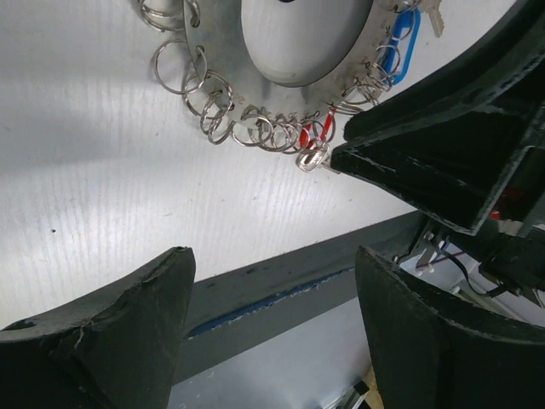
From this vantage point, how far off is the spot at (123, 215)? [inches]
7.6 in
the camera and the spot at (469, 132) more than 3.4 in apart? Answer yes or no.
yes
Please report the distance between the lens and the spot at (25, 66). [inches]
5.2 in
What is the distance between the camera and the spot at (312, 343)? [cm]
47.9 cm
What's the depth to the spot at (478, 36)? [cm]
30.8 cm
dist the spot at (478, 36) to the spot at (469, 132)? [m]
0.205 m
